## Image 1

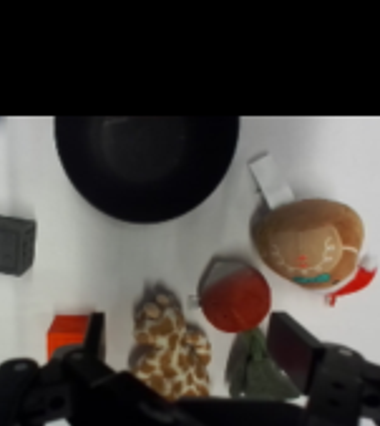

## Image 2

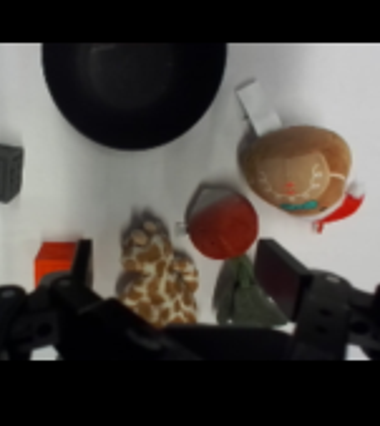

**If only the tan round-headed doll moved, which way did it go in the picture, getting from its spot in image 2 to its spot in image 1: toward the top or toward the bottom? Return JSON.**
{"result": "toward the bottom"}

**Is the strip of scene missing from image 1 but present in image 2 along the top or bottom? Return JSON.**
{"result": "bottom"}

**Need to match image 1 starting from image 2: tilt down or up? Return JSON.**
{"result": "up"}

